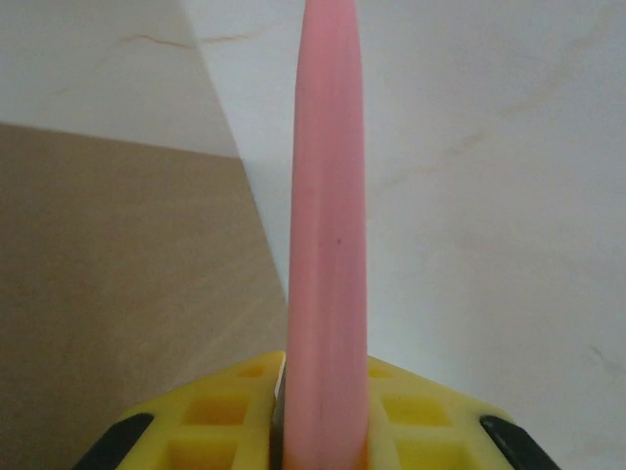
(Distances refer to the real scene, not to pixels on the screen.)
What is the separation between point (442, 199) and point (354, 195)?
0.133m

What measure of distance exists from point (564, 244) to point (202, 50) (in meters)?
0.204

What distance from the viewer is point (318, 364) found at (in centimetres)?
6.2

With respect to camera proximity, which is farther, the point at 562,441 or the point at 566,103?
the point at 562,441

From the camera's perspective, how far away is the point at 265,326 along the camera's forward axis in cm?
21.2

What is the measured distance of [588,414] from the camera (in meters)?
0.190

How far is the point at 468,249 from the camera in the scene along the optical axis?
18.9cm

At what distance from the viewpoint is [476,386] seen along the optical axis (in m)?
0.197

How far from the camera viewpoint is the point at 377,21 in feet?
0.596

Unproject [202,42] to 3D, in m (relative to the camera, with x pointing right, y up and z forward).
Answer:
(-0.056, 0.099, 0.197)

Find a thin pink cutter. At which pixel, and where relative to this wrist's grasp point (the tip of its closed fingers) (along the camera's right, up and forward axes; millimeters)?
(325,196), offset (1, 40, -27)

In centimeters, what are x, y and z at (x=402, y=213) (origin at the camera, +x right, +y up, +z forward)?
(4.6, 1.1, 19.2)

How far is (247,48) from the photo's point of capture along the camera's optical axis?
0.194 metres

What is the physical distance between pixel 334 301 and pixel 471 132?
15.0 centimetres

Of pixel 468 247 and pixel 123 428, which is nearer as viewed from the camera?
pixel 123 428

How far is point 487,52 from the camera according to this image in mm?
176

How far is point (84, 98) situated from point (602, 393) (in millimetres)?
312

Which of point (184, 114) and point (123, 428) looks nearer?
point (123, 428)
